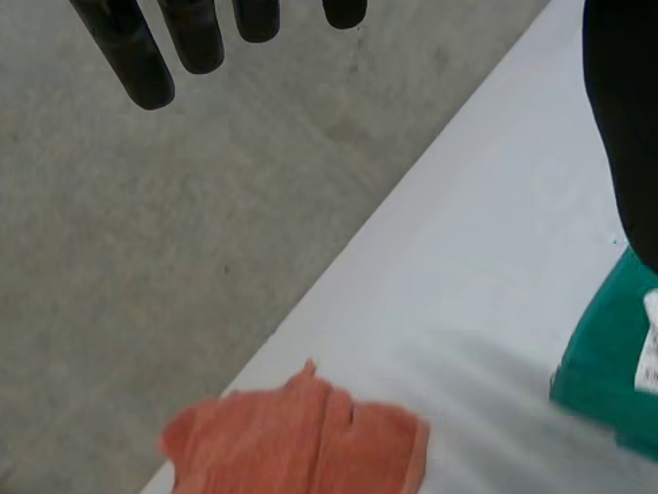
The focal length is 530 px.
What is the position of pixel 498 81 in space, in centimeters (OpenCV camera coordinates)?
(23.3, -22.7, 70.3)

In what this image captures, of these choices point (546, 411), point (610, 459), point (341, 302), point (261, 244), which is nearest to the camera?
point (610, 459)

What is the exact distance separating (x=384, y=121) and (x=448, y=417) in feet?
1.601

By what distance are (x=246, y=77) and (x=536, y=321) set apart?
489 mm

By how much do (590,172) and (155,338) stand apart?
52.3cm

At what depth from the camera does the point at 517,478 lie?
0.258m

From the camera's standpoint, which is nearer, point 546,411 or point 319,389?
point 546,411

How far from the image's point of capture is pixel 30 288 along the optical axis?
618mm

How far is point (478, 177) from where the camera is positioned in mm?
530

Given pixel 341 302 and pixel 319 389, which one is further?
pixel 341 302

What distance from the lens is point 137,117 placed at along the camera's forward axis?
2.076 feet

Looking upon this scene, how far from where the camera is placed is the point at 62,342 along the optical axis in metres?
0.634

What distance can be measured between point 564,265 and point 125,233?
500mm

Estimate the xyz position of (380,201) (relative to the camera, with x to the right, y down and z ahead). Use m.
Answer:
(0.072, -0.064, 0.733)

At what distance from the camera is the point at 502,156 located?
517 mm

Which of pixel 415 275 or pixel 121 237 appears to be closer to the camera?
pixel 415 275

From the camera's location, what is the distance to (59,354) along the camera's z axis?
2.082ft

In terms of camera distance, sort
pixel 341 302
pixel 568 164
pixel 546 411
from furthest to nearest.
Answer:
1. pixel 341 302
2. pixel 568 164
3. pixel 546 411

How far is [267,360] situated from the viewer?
65.3 centimetres

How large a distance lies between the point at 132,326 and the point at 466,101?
0.546 meters

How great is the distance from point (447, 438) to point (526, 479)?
0.065 meters

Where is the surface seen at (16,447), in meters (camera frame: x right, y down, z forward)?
(-0.357, 0.230, 0.632)

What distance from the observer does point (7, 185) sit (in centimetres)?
60.1
